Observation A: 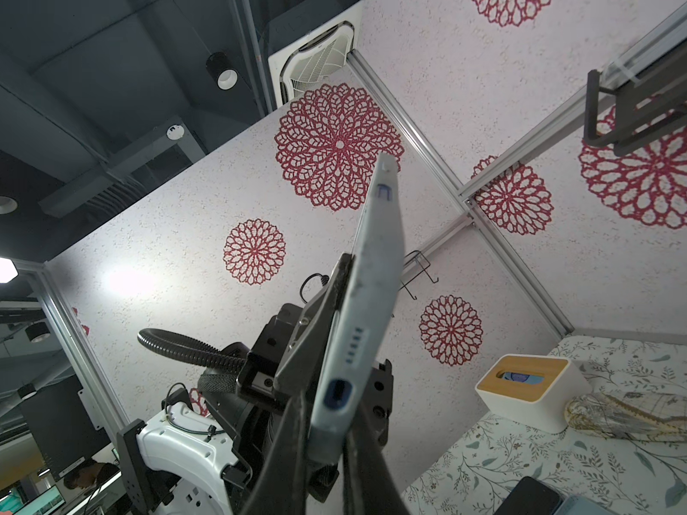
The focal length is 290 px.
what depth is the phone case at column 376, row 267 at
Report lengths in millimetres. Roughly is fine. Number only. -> 61
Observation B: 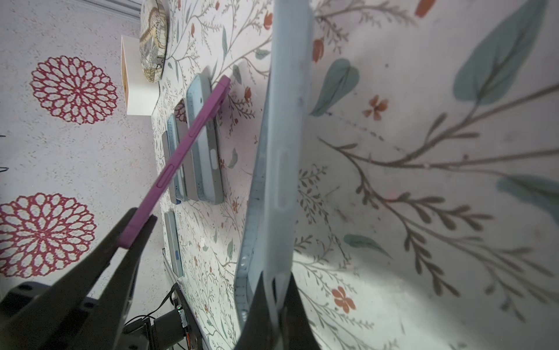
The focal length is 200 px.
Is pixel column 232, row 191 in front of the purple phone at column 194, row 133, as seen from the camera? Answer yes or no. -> no
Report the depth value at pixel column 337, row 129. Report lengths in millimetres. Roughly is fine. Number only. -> 108
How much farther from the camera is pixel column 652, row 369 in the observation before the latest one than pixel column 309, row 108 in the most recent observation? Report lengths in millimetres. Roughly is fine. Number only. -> 401
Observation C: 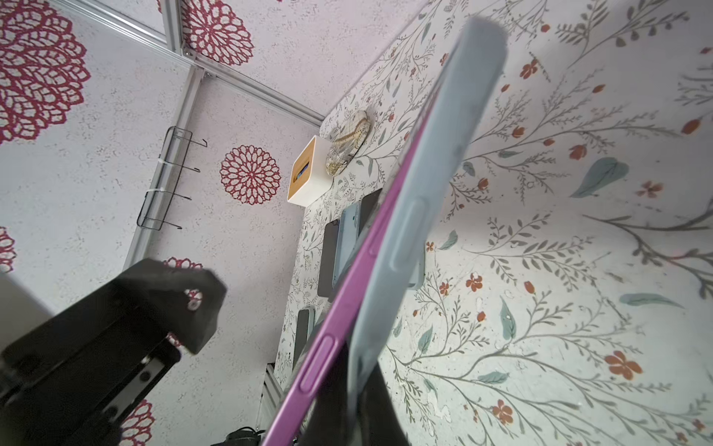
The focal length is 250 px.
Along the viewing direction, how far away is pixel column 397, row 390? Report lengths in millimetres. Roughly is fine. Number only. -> 289
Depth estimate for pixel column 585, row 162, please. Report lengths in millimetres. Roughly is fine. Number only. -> 187
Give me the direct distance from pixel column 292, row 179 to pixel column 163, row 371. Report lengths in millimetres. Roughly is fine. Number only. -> 590
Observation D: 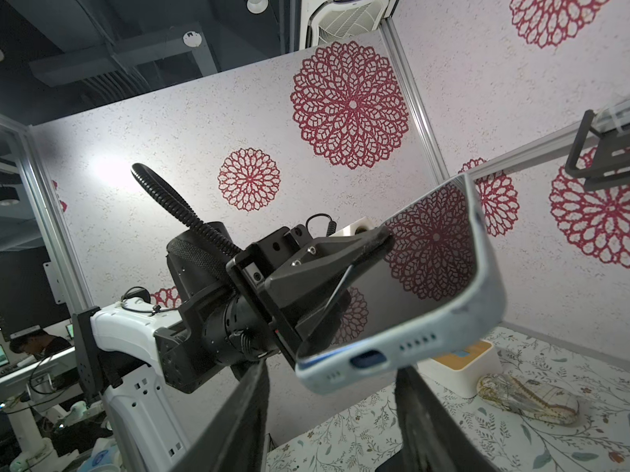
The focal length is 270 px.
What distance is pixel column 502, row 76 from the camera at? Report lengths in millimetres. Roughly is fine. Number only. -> 528
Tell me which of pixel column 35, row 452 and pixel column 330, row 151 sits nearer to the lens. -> pixel column 330, row 151
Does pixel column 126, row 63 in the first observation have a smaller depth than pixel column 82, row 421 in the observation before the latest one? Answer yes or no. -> no
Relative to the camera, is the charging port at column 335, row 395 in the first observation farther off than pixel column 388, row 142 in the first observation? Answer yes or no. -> no
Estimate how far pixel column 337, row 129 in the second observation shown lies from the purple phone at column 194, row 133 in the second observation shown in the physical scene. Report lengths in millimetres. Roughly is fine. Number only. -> 108
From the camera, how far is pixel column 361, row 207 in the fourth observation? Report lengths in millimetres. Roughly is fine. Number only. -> 789
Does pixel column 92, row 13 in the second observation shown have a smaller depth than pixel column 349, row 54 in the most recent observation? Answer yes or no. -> yes
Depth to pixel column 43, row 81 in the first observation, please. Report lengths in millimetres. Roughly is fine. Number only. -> 1913
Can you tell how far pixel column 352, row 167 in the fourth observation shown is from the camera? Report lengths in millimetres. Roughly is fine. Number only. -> 792
